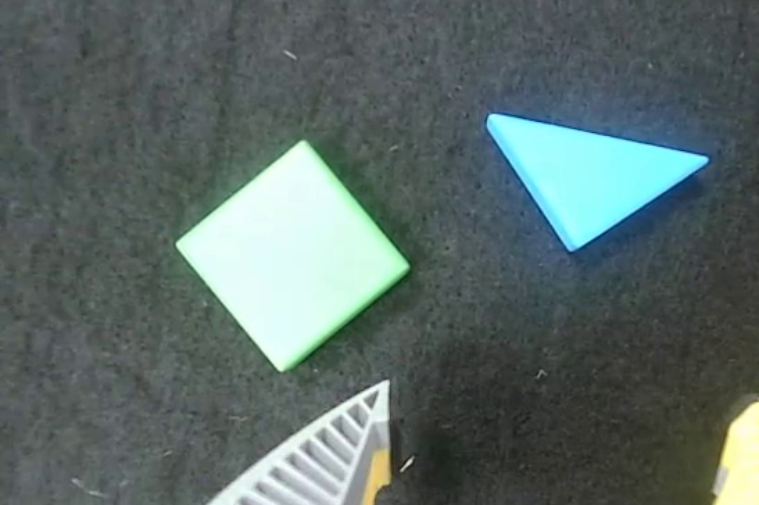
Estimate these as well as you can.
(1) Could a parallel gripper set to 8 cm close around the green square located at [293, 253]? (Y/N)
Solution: Y
